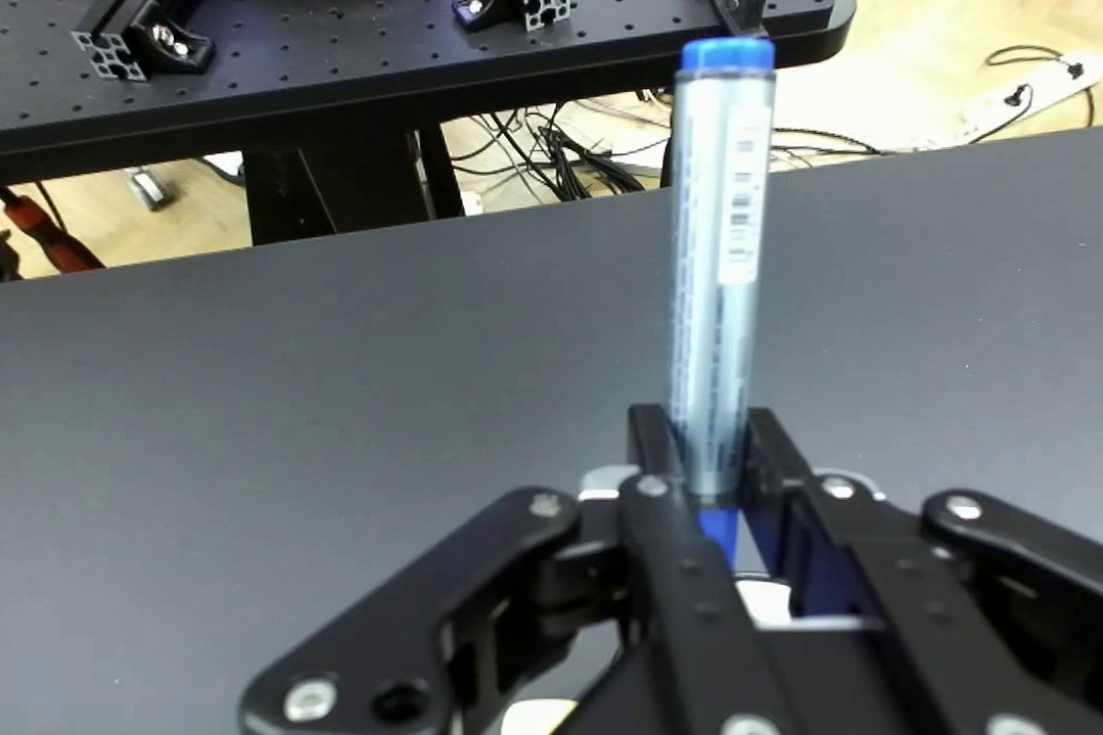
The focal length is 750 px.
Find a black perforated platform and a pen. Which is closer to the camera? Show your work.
Black perforated platform: at (321, 51), depth ≈ 45.9 cm
Pen: at (721, 255), depth ≈ 14.6 cm
Compare the depths: 14.6 < 45.9
Closer: pen
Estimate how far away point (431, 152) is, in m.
0.597
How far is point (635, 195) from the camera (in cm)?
43.7
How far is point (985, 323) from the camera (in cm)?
38.1
